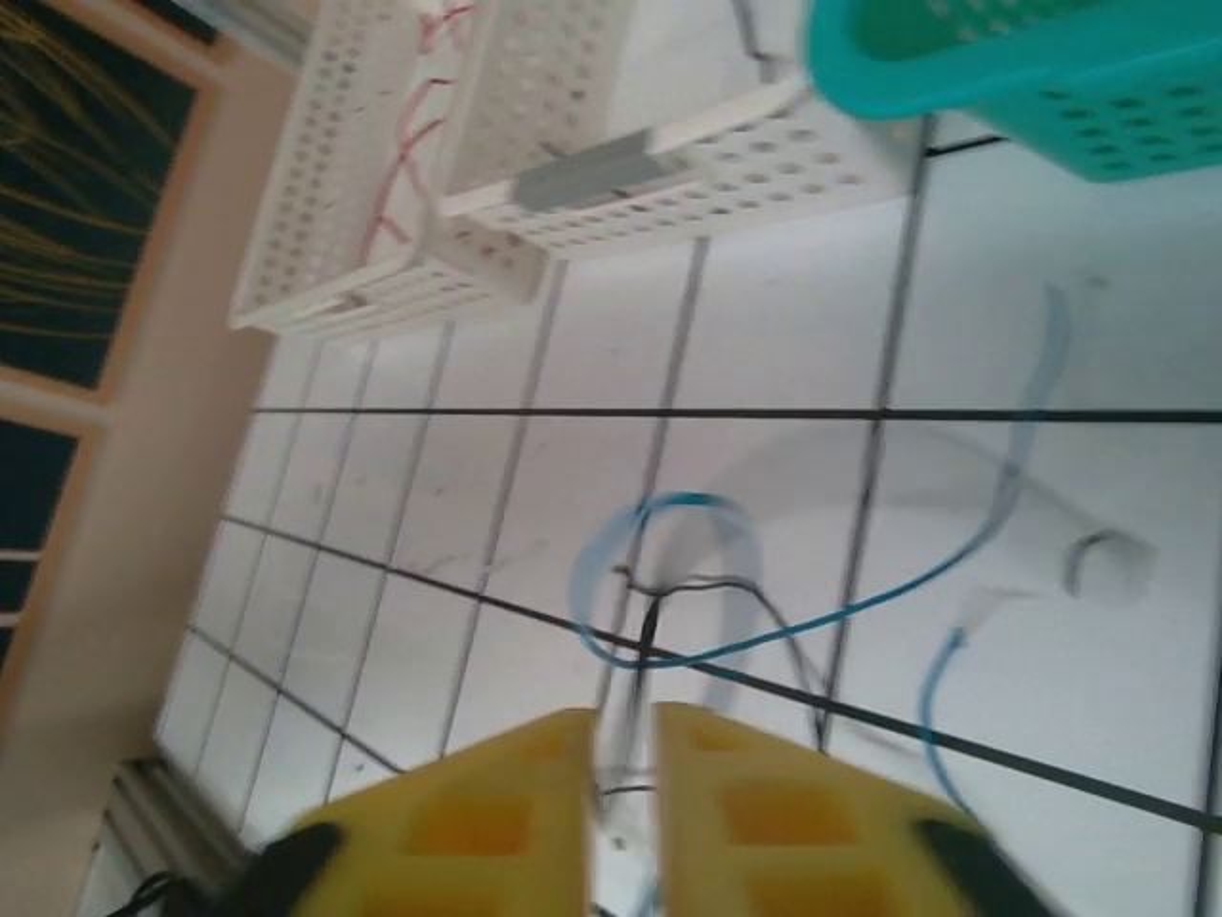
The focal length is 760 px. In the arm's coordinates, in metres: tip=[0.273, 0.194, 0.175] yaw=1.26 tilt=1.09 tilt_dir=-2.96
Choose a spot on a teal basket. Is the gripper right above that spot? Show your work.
Teal basket: pixel (1131, 115)
Spot straight below the gripper: (1034, 774)
Error right in the image ~ 0.070 m
Error up in the image ~ 0.141 m
Image right, in the arm's axes = (cos(yaw), sin(yaw)) = (cos(1.26), sin(1.26)) = (0.306, 0.952)
Image up, in the arm's axes = (-sin(yaw), cos(yaw)) = (-0.952, 0.306)
Move = error right * image right + error up * image up = 0.070 * (0.306, 0.952) + 0.141 * (-0.952, 0.306) = (-0.113, 0.110) m
New position = tip + move = (0.273, 0.194) + (-0.113, 0.110) = (0.160, 0.304) m
Length of the move = sqrt((-0.113)**2 + 0.110**2) = 0.158 m
Lined up (within 0.02 m)? 0.158 >= 0.02, so no
